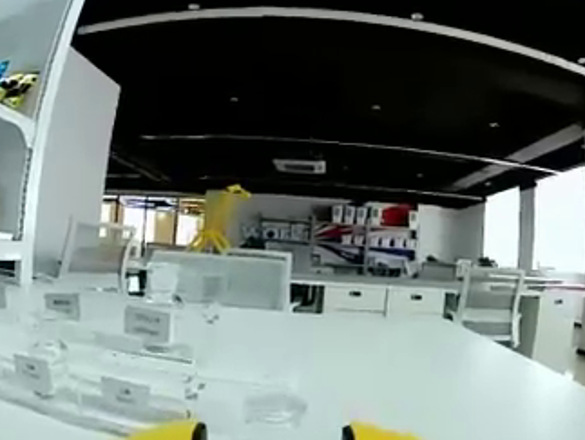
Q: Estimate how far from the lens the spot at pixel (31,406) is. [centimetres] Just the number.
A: 28.2
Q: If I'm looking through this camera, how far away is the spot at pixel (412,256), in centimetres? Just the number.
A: 483.5
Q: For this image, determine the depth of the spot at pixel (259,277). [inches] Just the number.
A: 46.8
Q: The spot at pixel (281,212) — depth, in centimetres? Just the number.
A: 502.1
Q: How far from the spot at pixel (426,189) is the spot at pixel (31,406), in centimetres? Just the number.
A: 516.8
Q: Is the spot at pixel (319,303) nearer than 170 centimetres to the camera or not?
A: nope
